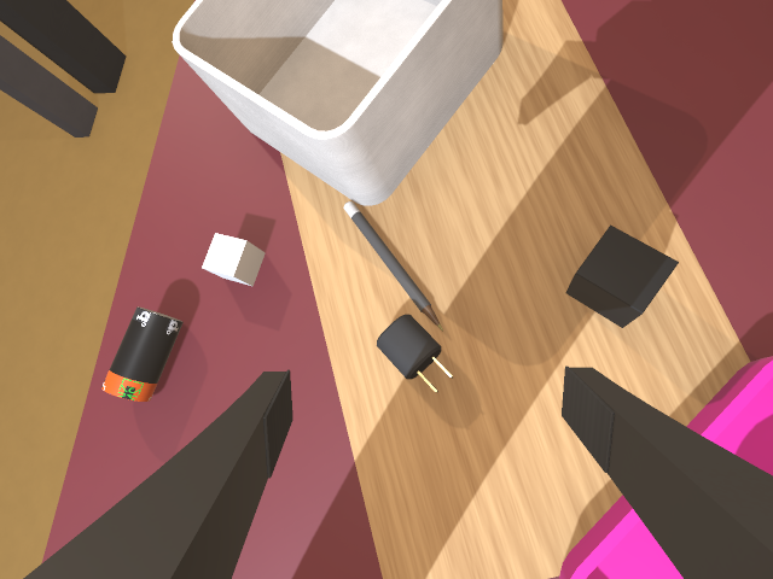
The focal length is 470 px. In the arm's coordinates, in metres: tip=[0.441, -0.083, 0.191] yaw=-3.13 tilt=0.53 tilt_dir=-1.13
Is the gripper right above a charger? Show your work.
Charger: pixel (410, 348)
Spot straight below the gripper: (475, 404)
Gap right in the picture ≈ -0.036 m
Gap up in the picture ≈ 0.033 m
Picture right, in the arm's axes = (cos(yaw), sin(yaw)) = (cos(-3.13), sin(-3.13)) = (-1.000, -0.012)
Picture up, in the arm's axes = (-sin(yaw), cos(yaw)) = (0.012, -1.000)
Move = gap right · picture right + gap up · picture up = -0.036 · (-1.000, -0.012) + 0.033 · (0.012, -1.000) = (0.036, -0.033) m
Goal = tip + move = (0.441, -0.083) + (0.036, -0.033) = (0.477, -0.116) m
Distance to move = √(0.036² + (-0.033)²) = 0.049 m
Lined up (within 0.02 m)? 0.049 ≥ 0.02, so no
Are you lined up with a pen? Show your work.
Pen: pixel (391, 262)
Spot straight below the gripper: (475, 404)
Gap right in the picture ≈ -0.050 m
Gap up in the picture ≈ 0.096 m
Picture right, in the arm's axes = (cos(yaw), sin(yaw)) = (cos(-3.13), sin(-3.13)) = (-1.000, -0.012)
Picture up, in the arm's axes = (-sin(yaw), cos(yaw)) = (0.012, -1.000)
Move = gap right · picture right + gap up · picture up = -0.050 · (-1.000, -0.012) + 0.096 · (0.012, -1.000) = (0.051, -0.095) m
Goal = tip + move = (0.441, -0.083) + (0.051, -0.095) = (0.492, -0.178) m
Distance to move = √(0.051² + (-0.095)²) = 0.108 m
Lined up (within 0.02 m)? 0.108 ≥ 0.02, so no
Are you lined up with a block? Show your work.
Block: pixel (620, 276)
Spot straight below the gripper: (475, 404)
Gap right in the picture ≈ 0.082 m
Gap up in the picture ≈ 0.063 m
Picture right, in the arm's axes = (cos(yaw), sin(yaw)) = (cos(-3.13), sin(-3.13)) = (-1.000, -0.012)
Picture up, in the arm's axes = (-sin(yaw), cos(yaw)) = (0.012, -1.000)
Move = gap right · picture right + gap up · picture up = 0.082 · (-1.000, -0.012) + 0.063 · (0.012, -1.000) = (-0.081, -0.064) m
Goal = tip + move = (0.441, -0.083) + (-0.081, -0.064) = (0.360, -0.147) m
Distance to move = √((-0.081)² + (-0.064)²) = 0.103 m
Lined up (within 0.02 m)? 0.103 ≥ 0.02, so no
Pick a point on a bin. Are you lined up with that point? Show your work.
Bin: pixel (337, 72)
Spot straight below the gripper: (475, 404)
Gap right in the picture ≈ -0.092 m
Gap up in the picture ≈ 0.261 m
Picture right, in the arm's axes = (cos(yaw), sin(yaw)) = (cos(-3.13), sin(-3.13)) = (-1.000, -0.012)
Picture up, in the arm's axes = (-sin(yaw), cos(yaw)) = (0.012, -1.000)
Move = gap right · picture right + gap up · picture up = -0.092 · (-1.000, -0.012) + 0.261 · (0.012, -1.000) = (0.095, -0.260) m
Goal = tip + move = (0.441, -0.083) + (0.095, -0.260) = (0.536, -0.343) m
Distance to move = √(0.095² + (-0.260)²) = 0.277 m
Lined up (within 0.02 m)? 0.277 ≥ 0.02, so no
